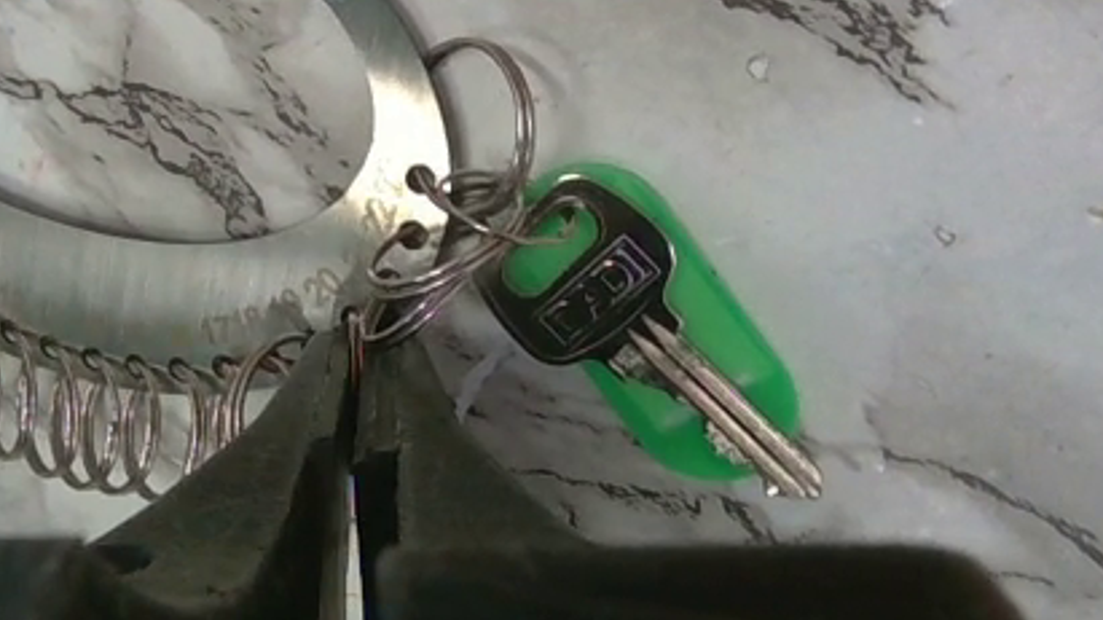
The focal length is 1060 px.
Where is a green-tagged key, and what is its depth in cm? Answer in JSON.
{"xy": [613, 285], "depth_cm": 13.7}
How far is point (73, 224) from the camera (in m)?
0.169
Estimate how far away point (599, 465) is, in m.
0.150
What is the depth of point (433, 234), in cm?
14.8
